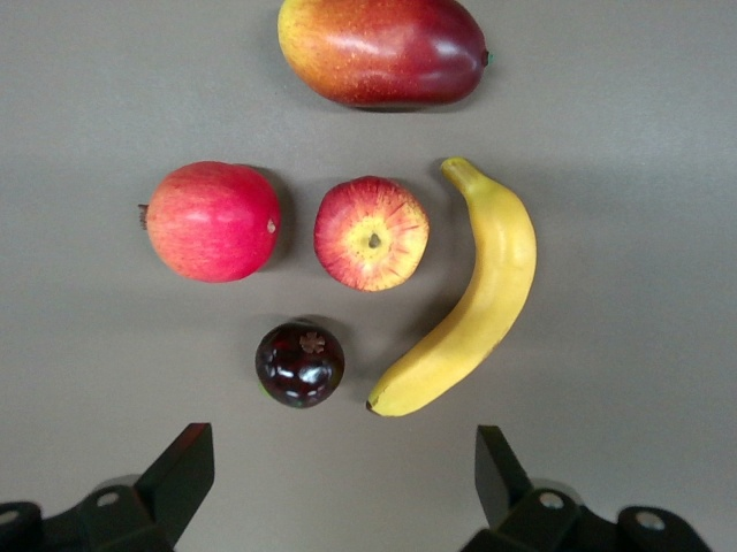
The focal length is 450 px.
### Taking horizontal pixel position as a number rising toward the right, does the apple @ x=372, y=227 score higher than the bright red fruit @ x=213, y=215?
yes

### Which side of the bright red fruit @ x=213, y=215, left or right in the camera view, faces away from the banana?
left

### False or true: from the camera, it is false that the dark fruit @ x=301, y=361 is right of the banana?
true

